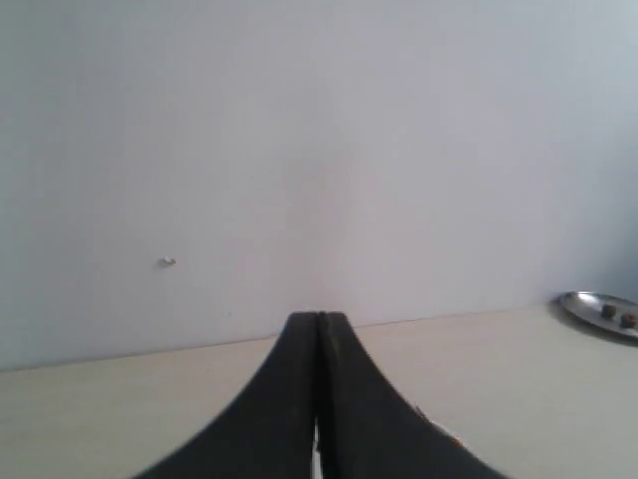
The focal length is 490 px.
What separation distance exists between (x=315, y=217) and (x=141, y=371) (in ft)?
0.98

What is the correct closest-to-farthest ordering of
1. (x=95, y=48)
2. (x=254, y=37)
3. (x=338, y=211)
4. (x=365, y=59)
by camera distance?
(x=95, y=48) → (x=254, y=37) → (x=365, y=59) → (x=338, y=211)

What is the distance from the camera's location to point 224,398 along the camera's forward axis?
577 millimetres

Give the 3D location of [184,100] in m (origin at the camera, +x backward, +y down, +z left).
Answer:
(-0.576, -0.164, 0.158)

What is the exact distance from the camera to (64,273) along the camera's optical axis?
588 mm

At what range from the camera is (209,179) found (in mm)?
620

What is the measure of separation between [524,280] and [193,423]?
0.65 metres

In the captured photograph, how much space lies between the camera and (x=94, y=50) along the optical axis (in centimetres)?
52.4

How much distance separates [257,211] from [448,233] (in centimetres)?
33.0

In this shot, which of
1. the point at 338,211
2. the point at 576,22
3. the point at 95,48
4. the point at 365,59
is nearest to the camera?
the point at 95,48

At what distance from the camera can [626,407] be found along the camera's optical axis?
64.3 centimetres

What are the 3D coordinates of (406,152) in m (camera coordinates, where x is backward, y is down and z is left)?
(-0.725, -0.128, -0.128)

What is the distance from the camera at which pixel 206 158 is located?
24.00 inches

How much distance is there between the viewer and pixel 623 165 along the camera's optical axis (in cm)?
92.6

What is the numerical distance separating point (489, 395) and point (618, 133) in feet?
1.85

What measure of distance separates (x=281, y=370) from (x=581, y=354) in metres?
0.81

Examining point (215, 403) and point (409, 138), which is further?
point (409, 138)

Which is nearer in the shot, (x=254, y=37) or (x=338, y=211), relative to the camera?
(x=254, y=37)

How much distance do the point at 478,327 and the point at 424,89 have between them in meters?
0.40

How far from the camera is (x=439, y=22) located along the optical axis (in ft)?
2.21

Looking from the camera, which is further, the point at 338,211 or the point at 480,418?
the point at 338,211

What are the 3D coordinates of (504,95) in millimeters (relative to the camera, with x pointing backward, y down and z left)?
(-762, -223, -286)

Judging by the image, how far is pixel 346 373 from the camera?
0.289 feet
